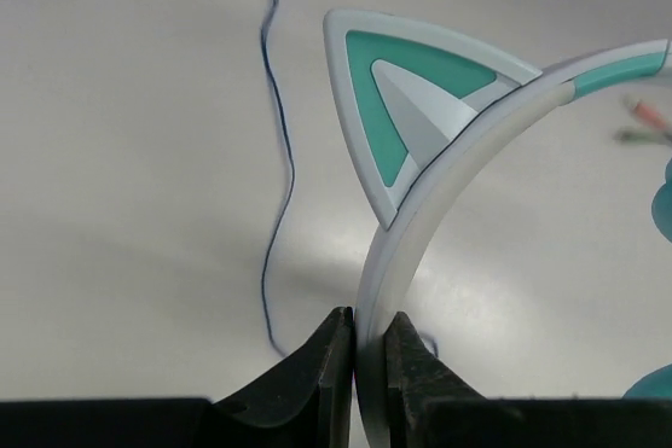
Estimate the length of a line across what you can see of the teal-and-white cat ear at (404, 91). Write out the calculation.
True span ~ 4.1 cm
Endpoints: (327, 15), (453, 140)
Span in the image = sqrt((453 - 327)**2 + (140 - 15)**2) = 177 px
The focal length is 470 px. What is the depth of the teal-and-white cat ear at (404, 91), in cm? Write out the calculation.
Depth = focal length * true span / span in the image = 470 * 4.1 / 177 = 10.9 cm
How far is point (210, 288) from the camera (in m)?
0.28
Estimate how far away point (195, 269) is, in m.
0.28
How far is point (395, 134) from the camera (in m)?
0.11
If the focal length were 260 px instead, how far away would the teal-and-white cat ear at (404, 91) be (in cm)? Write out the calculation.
Depth = focal length * true span / span in the image = 260 * 4.1 / 177 = 6.0 cm
